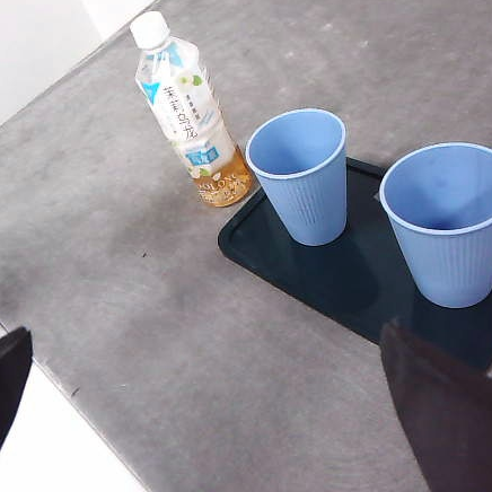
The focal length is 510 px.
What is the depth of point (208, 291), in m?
0.485
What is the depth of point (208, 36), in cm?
81.4
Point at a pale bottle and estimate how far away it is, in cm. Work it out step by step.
Position in the image: (187, 114)
Opposite edges: (157, 122), (215, 97)
Apparent size = √((215 − 157)² + (122 − 97)²) = 63 px
True size ≈ 5.8 cm
Depth = focal length × true size / apparent size = 510 × 5.8 / 63 = 47.0 cm
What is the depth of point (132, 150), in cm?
68.3
